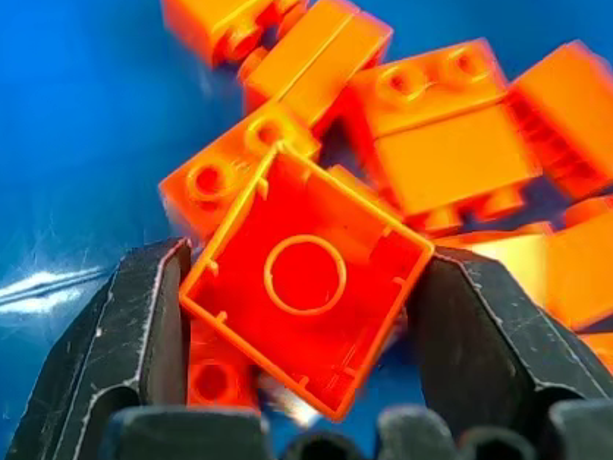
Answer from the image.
Tell me: the surface at [125, 194] or the surface at [145, 324], which is nearer the camera?
The surface at [145, 324]
Tell me: the surface at [426, 384] or the surface at [56, 362], which is nearer the camera?
The surface at [56, 362]
Tell me: the surface at [164, 261] or the surface at [125, 85], which is nearer the camera?
The surface at [164, 261]
what depth is the surface at [514, 90] at
Around 13.4 centimeters
